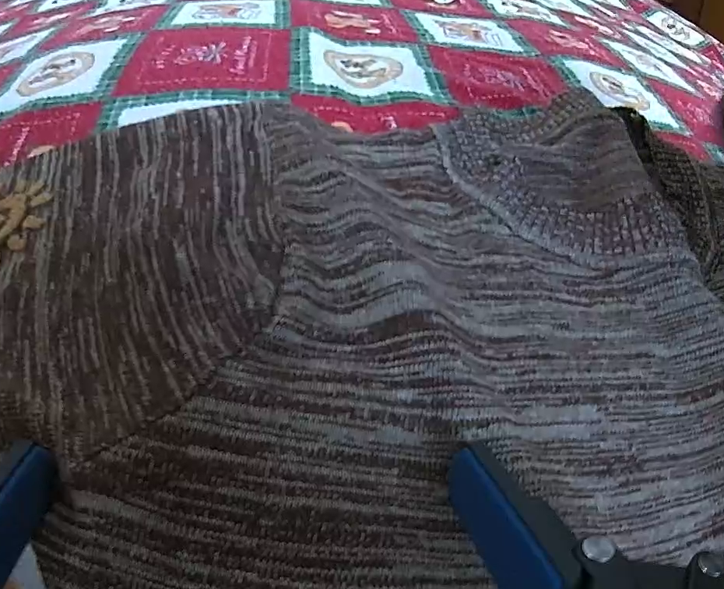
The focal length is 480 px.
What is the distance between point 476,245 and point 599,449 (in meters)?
0.08

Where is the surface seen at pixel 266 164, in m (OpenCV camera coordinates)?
(-0.034, -0.048, 0.169)

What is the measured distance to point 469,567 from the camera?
0.09 metres

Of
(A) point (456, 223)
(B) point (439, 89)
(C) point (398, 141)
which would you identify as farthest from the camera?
(B) point (439, 89)

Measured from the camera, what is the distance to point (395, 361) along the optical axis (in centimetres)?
12.4

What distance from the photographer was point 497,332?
0.14 metres

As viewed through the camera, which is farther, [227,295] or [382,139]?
[382,139]

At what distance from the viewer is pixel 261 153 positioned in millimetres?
173

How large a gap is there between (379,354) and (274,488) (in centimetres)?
4.5

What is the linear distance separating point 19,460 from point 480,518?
0.10 meters

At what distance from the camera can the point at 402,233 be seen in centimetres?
15.7

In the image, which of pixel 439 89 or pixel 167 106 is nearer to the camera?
pixel 167 106

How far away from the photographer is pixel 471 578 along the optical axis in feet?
0.30

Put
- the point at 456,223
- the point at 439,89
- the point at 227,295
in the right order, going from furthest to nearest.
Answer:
the point at 439,89 > the point at 456,223 > the point at 227,295

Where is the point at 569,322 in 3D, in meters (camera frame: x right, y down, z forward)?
(0.067, 0.008, 0.143)

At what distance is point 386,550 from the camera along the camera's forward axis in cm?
9.4

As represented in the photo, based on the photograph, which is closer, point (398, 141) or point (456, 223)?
point (456, 223)

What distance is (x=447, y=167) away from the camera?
19.1cm

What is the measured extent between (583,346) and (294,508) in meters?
0.10

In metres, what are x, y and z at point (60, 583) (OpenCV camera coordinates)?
(-0.059, 0.062, 0.071)

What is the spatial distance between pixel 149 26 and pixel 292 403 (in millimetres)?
307

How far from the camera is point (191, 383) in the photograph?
11.0 cm

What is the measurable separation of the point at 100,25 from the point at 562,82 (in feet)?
1.15
